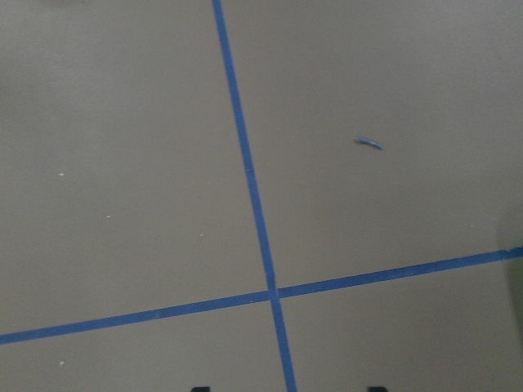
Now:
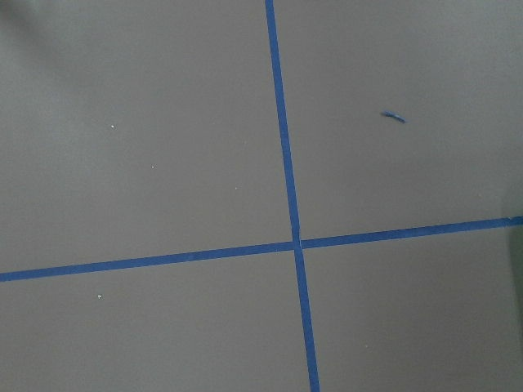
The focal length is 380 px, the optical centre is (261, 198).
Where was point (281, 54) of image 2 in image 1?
[243, 81]
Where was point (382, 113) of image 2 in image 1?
[355, 141]
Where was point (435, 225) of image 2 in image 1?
[424, 263]
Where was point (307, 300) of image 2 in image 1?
[288, 355]
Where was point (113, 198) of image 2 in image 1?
[69, 254]
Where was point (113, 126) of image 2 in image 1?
[64, 173]
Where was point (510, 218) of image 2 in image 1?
[507, 250]
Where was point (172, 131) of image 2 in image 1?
[129, 174]
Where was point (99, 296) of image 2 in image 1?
[61, 362]
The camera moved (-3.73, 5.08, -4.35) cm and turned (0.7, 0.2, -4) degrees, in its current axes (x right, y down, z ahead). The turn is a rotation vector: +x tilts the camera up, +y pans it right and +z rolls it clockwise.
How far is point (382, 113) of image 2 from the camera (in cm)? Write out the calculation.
In image 1: (355, 141)
Lens distortion: small
With the camera's turn undone = (355, 141) rotated by (-0.7, -0.2, 4) degrees = (357, 152)
Disparity in y = 152 - 113 = 39 px
Pixels from centre = 152 - 198 = -46 px
Depth = (focal length × move down - pixels from centre × move ahead) / disparity = (380 × 5.08 - (-46) × (-4.35)) / 39 = (1930.4 - 200.1) / 39 = 1730.3 / 39 = 44.4 cm
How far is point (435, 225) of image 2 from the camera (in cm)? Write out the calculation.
In image 1: (424, 263)
Lens distortion: small
With the camera's turn undone = (424, 263) rotated by (-0.7, -0.2, 4) degrees = (418, 279)
Disparity in y = 279 - 225 = 54 px
Pixels from centre = 279 - 198 = 81 px
Depth = (focal length × move down - pixels from centre × move ahead) / disparity = (380 × 5.08 - 81 × (-4.35)) / 54 = (1930.4 - (-352.35)) / 54 = 2282.75 / 54 = 42.3 cm
